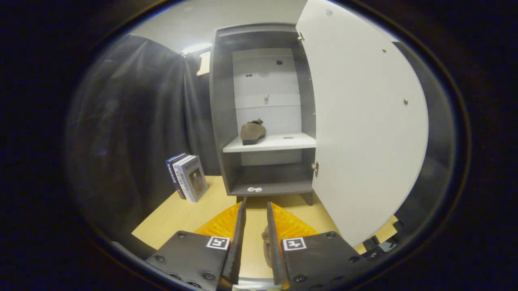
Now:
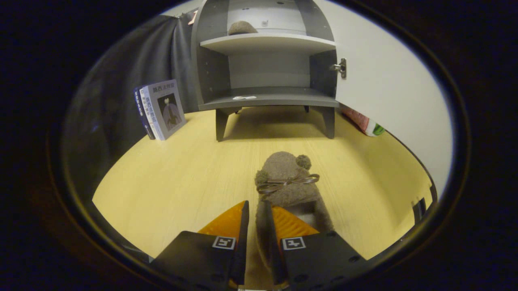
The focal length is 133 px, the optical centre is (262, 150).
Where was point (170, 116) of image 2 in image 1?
[198, 185]
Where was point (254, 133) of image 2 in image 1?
[260, 205]
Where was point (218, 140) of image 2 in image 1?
hidden
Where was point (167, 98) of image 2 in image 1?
[195, 173]
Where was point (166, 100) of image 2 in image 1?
[194, 174]
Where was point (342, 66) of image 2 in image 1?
[317, 167]
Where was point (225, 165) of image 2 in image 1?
[245, 228]
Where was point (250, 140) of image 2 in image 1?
[258, 211]
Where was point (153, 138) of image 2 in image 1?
[184, 198]
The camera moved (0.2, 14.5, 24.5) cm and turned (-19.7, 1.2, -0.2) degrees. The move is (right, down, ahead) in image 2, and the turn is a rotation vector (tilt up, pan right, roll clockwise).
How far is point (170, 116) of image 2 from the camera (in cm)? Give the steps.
Same point in image 1: (198, 185)
Lens distortion: too large to triangulate
Depth by eye ≈ 41.4 cm
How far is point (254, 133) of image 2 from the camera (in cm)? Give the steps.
Same point in image 1: (260, 205)
Lens distortion: too large to triangulate
Depth by eye ≈ 40.1 cm
